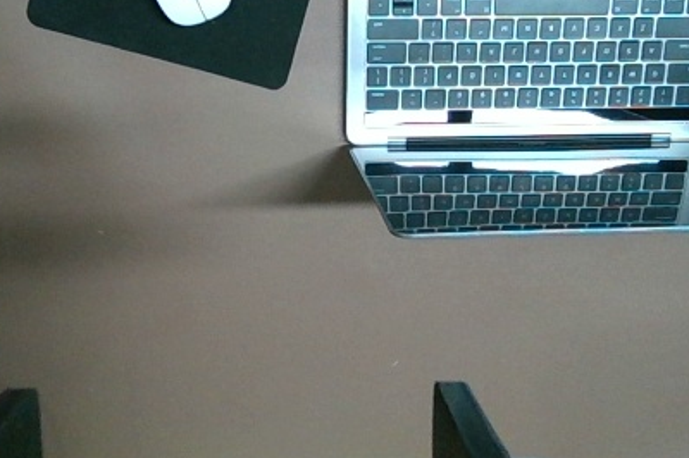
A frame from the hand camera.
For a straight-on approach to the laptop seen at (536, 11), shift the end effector 20.7 centimetres right and 13.8 centimetres up.
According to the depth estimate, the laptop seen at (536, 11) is 51.8 centimetres from the camera.
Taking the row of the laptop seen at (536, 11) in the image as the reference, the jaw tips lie below it.
